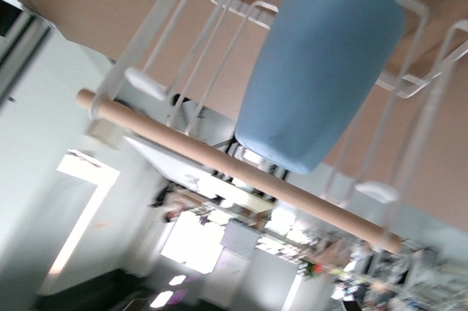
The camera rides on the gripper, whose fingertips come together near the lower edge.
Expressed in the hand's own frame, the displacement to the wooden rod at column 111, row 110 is 0.093 m to the left, 0.107 m up and 0.056 m forward.
